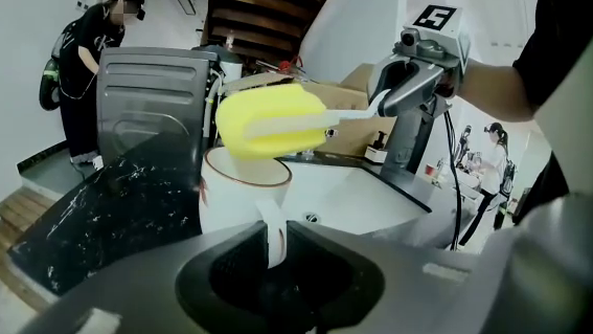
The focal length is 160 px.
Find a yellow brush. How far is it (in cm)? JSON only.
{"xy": [273, 121], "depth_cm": 9.5}
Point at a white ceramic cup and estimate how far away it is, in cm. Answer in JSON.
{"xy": [241, 193], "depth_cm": 10.5}
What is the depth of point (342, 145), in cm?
61.4
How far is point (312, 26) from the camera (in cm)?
191.4
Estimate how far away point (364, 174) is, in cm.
49.3
